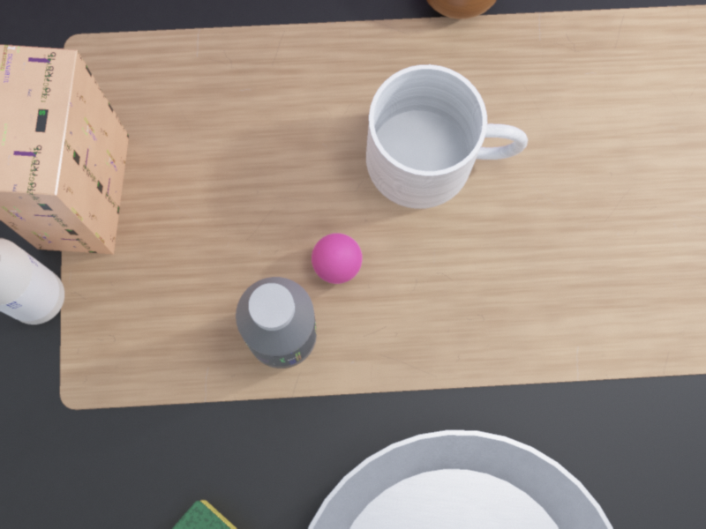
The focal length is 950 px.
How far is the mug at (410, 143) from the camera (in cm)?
75.9
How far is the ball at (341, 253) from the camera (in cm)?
74.1
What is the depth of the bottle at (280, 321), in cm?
66.2
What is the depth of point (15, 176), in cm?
61.1
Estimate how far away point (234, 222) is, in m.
0.773
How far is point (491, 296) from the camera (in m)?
0.762
